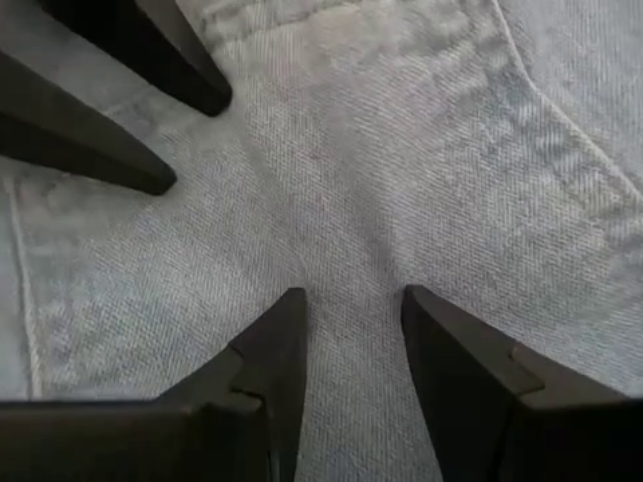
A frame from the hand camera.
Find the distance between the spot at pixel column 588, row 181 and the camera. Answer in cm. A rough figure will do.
Around 11 cm.
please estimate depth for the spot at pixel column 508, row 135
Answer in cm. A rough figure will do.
About 12 cm from the camera.
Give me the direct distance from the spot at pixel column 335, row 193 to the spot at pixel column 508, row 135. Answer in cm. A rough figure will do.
They're about 5 cm apart.
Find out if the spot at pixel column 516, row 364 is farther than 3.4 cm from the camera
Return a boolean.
true
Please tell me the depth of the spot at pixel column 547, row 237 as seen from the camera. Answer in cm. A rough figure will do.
11 cm or so.
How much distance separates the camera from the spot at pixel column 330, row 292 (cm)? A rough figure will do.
Looks like 12 cm.
